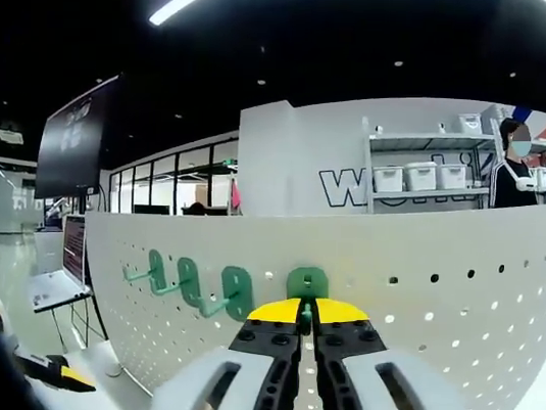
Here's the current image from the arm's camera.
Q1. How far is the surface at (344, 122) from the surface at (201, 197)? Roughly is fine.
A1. Roughly 9 ft

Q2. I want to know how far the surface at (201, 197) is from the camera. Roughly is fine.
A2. Roughly 13 ft

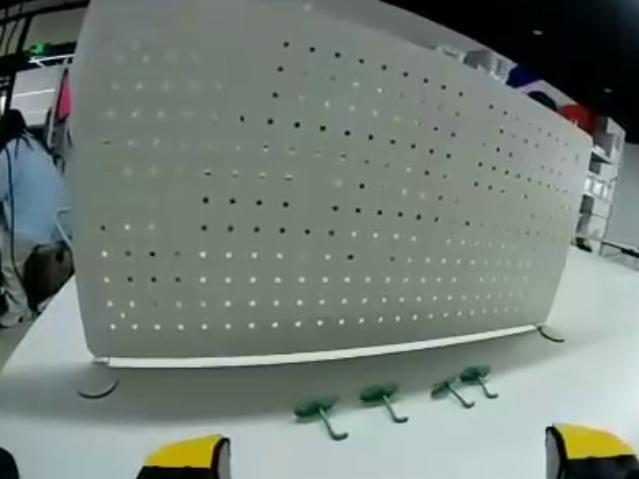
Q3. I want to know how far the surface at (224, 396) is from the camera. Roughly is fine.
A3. Roughly 1 ft

